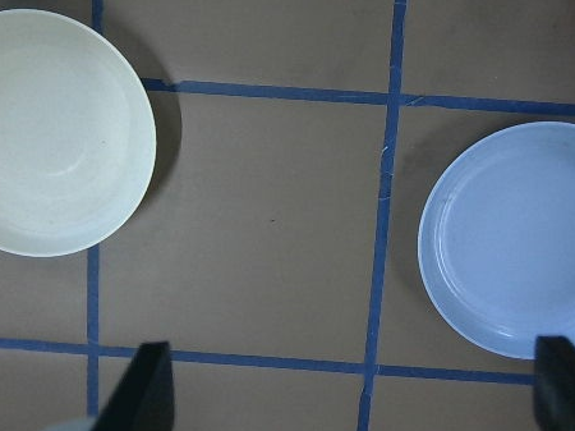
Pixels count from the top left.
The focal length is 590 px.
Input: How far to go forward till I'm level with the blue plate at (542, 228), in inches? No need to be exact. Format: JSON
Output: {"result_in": 13}
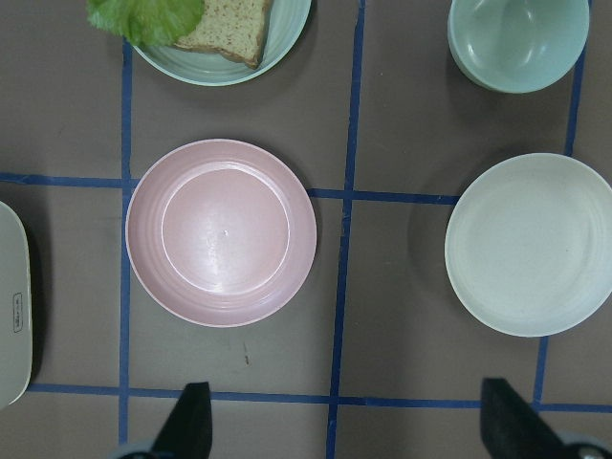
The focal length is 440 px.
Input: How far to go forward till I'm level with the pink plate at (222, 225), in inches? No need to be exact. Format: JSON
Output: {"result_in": 13}
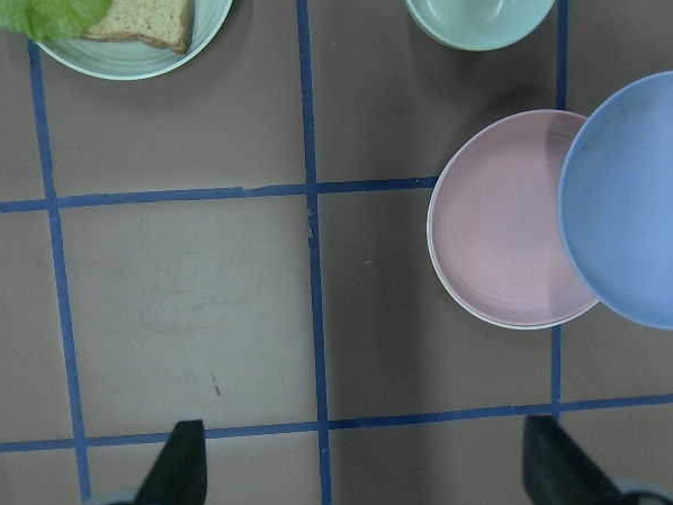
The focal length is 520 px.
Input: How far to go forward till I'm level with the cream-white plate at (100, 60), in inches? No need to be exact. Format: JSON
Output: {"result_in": 13}
